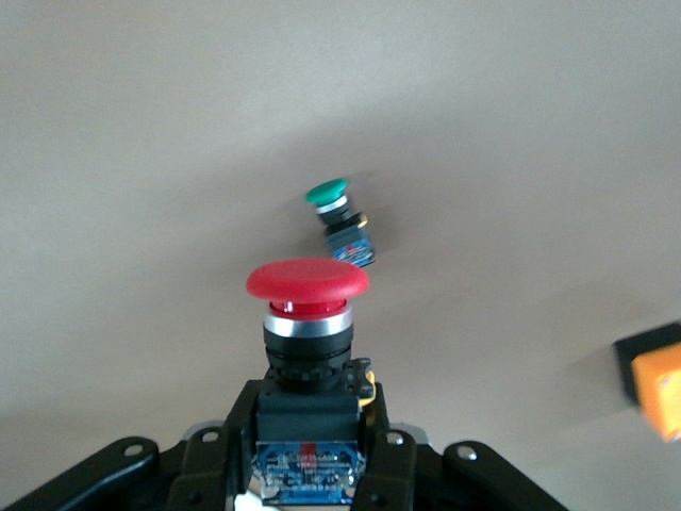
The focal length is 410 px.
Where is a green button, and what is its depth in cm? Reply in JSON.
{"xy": [327, 192], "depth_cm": 34.8}
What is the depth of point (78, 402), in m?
0.447
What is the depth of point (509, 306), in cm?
41.4
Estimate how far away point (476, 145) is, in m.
0.362
